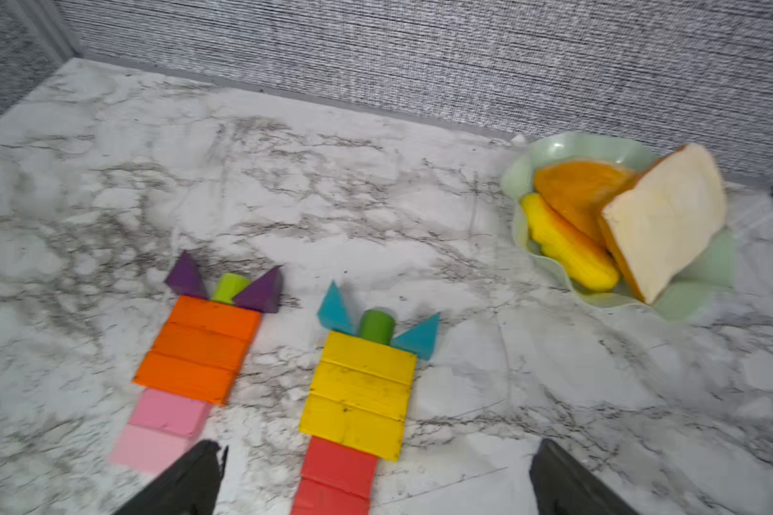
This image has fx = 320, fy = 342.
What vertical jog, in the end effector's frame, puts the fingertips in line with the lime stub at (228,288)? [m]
down by 0.077 m
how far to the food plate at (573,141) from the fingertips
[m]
0.438 m
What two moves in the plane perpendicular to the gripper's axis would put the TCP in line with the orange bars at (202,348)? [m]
left by 0.179 m and down by 0.112 m
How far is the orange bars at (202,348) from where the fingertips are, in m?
0.287 m
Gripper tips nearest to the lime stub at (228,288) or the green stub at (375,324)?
the green stub
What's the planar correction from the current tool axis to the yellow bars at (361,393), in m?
left by 0.019 m and down by 0.134 m
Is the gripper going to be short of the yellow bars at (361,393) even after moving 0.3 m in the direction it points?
no
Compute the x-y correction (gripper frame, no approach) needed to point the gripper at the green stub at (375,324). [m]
left by 0.006 m and down by 0.098 m
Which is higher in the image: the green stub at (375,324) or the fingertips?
the green stub at (375,324)
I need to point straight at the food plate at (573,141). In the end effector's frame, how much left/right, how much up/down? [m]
right by 0.235 m and up by 0.053 m
